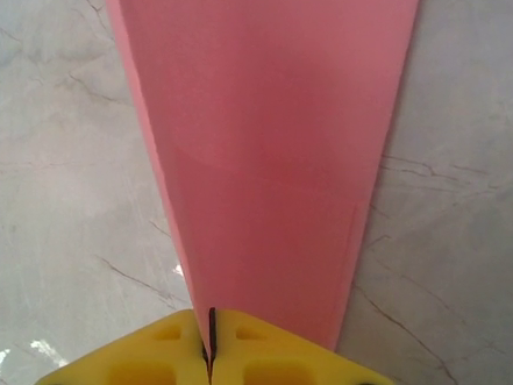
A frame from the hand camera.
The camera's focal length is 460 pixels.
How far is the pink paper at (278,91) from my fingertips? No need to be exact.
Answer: 2 inches
